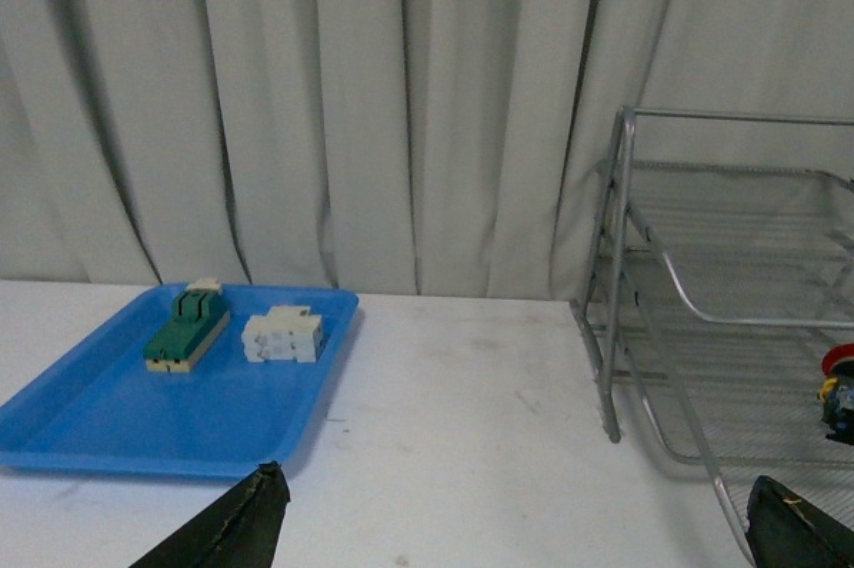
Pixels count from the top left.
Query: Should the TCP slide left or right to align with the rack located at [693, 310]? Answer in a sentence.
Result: In this image, the rack sits on the gripper's right.
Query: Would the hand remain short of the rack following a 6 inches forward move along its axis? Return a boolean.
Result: True
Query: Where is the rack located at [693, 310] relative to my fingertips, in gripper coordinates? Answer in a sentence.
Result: In the gripper frame, the offset from the fingertips to the rack located at [693, 310] is 6.0 inches right, 4.0 inches down and 10.7 inches forward.
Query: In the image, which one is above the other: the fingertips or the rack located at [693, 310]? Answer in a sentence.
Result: The rack located at [693, 310] appears above the fingertips in the image.
